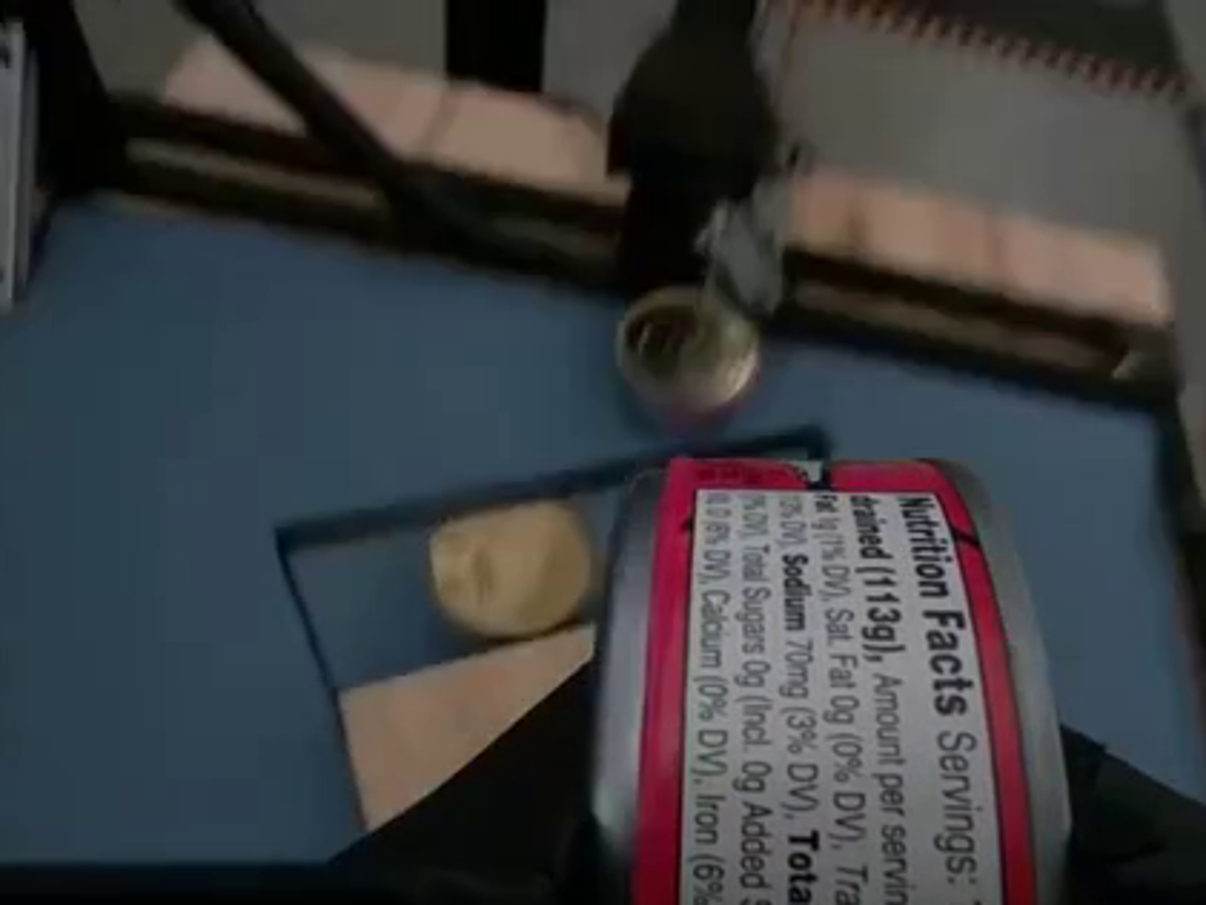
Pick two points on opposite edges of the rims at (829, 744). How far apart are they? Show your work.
Actual size ≈ 3.5 cm
Endpoints: (597, 744), (1058, 744)
Size in pixels = 1058 - 597 = 461 px
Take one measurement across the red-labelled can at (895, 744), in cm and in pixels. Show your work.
Actual size ≈ 3.5 cm
Endpoints: (597, 744), (1058, 744)
Size in pixels = 1058 - 597 = 461 px
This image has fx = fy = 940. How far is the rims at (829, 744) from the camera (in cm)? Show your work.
Depth = focal length · actual size / size in pixels = 940 · 3.5 / 461 = 7.1 cm
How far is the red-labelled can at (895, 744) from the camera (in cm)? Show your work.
Depth = focal length · actual size / size in pixels = 940 · 3.5 / 461 = 7.1 cm
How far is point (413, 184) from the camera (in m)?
0.561
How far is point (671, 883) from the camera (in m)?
0.066
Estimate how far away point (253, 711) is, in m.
0.434
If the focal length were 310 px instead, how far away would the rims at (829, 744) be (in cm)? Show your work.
Depth = focal length · actual size / size in pixels = 310 · 3.5 / 461 = 2.4 cm
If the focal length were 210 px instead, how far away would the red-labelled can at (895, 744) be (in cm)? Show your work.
Depth = focal length · actual size / size in pixels = 210 · 3.5 / 461 = 1.6 cm
